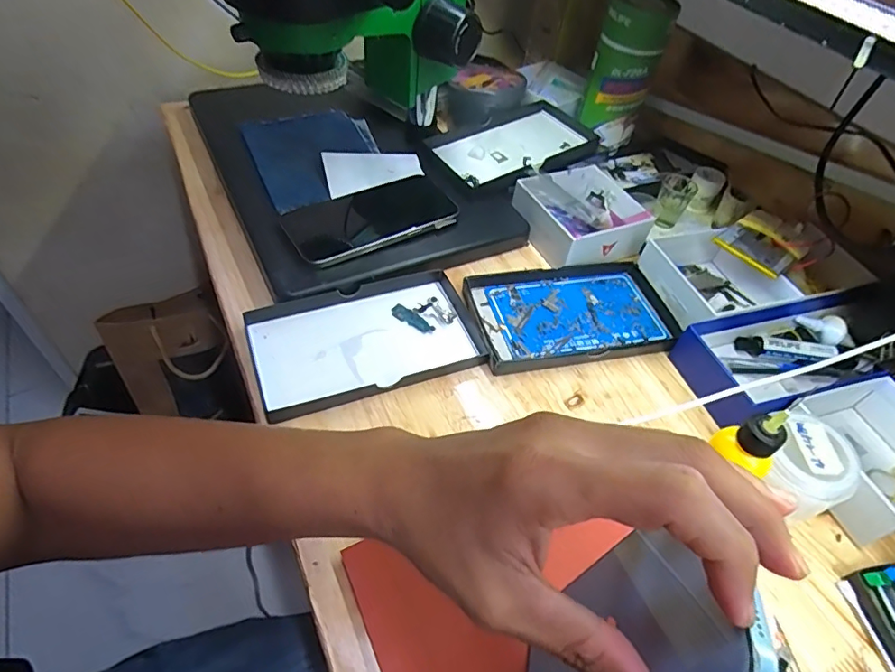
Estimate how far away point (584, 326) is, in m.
0.450
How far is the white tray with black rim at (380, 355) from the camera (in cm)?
41.4
